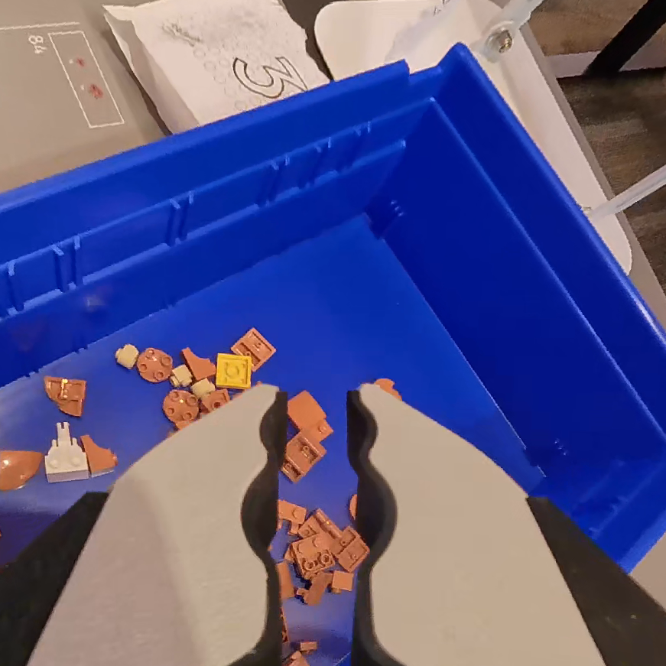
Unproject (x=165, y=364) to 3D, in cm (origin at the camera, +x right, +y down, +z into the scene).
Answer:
(-7.7, 1.8, 28.2)

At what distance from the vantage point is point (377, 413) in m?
0.114

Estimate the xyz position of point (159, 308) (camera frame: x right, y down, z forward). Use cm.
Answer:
(-8.3, -0.8, 29.6)

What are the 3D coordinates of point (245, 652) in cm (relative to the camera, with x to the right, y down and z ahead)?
(-1.0, 3.7, 6.5)

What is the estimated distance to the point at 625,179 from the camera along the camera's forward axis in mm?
1839

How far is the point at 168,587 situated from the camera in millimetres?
73

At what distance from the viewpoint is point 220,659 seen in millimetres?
64

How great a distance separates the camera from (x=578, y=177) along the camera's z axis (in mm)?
448

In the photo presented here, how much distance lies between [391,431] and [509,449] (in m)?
0.252

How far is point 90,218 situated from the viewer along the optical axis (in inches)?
8.45

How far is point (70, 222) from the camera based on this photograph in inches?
8.24

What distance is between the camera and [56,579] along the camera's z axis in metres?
0.074

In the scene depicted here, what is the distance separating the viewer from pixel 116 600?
71 millimetres
